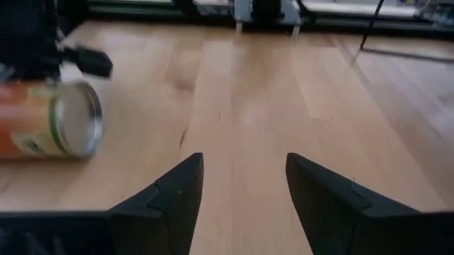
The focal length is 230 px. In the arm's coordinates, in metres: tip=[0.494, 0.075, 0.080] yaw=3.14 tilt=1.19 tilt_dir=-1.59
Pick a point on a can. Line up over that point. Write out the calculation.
Can: pixel (51, 112)
Where the gripper would land: (236, 241)
Error right in the picture ≈ -0.147 m
Error up in the picture ≈ 0.073 m
Picture right, in the arm's axes = (cos(yaw), sin(yaw)) = (cos(3.14), sin(3.14)) = (-1.000, 0.002)
Picture up, in the arm's axes = (-sin(yaw), cos(yaw)) = (-0.002, -1.000)
Move = error right × picture right + error up × picture up = -0.147 × (-1.000, 0.002) + 0.073 × (-0.002, -1.000) = (0.147, -0.073) m
Goal = tip + move = (0.494, 0.075) + (0.147, -0.073) = (0.641, 0.002) m
Distance to move = √(0.147² + (-0.073)²) = 0.164 m
Lined up to begin with (within 0.02 m)? 0.164 ≥ 0.02, so no
